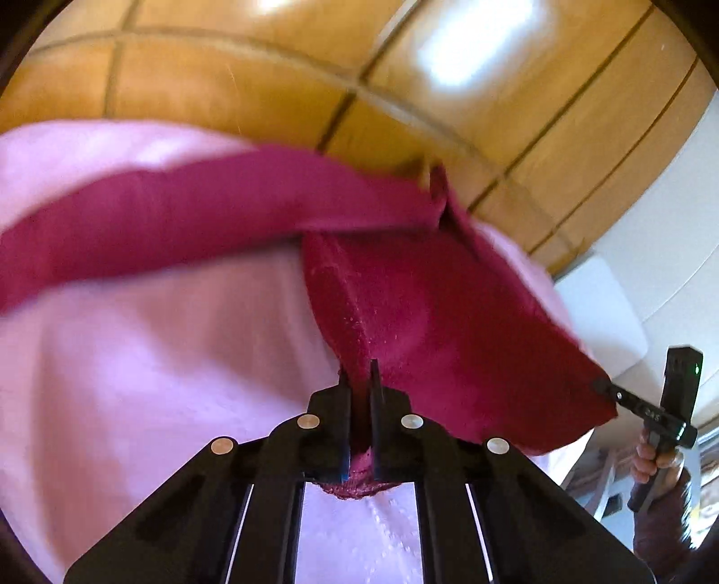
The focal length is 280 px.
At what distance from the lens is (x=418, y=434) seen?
7.3 centimetres

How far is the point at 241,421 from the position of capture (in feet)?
0.45

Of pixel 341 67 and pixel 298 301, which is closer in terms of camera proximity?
pixel 298 301

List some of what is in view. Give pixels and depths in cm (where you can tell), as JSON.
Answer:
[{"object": "pink blanket", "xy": [135, 359], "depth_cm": 11.9}, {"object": "dark red garment", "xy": [427, 314]}, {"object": "white cushion-like block", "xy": [597, 305], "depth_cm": 83.6}]

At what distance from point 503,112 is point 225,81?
508mm

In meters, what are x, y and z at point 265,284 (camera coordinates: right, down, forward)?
(-0.070, -0.013, 0.199)

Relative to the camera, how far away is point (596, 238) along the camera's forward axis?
32.55 inches

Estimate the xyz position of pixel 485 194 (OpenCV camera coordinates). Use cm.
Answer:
(29.9, -25.7, 58.6)

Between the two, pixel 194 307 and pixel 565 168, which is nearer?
pixel 194 307

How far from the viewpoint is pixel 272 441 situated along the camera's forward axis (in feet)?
0.22

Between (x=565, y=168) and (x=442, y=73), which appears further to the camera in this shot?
(x=565, y=168)

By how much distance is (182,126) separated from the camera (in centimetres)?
23.0

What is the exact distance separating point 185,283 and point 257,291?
0.05m

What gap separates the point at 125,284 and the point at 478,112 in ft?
1.92

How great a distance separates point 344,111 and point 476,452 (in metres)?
0.47

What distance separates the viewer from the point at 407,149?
45.8cm

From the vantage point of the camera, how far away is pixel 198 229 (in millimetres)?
170

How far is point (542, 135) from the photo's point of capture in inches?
17.94
